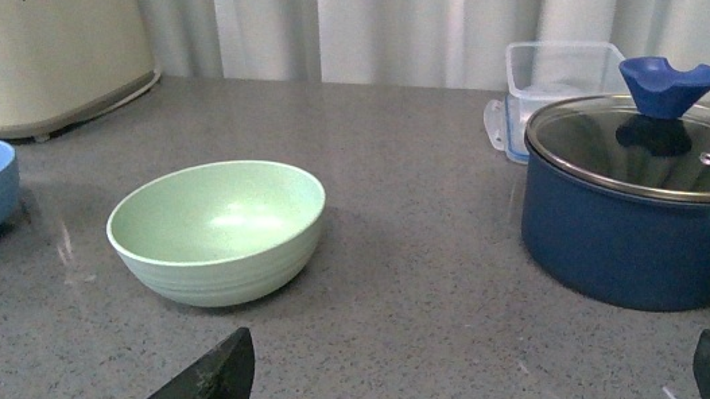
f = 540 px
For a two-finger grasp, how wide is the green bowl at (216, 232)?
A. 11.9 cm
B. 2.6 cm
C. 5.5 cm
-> A
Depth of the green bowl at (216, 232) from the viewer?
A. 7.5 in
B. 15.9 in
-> B
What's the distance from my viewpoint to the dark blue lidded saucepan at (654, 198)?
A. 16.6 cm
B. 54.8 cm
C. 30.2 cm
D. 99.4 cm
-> C
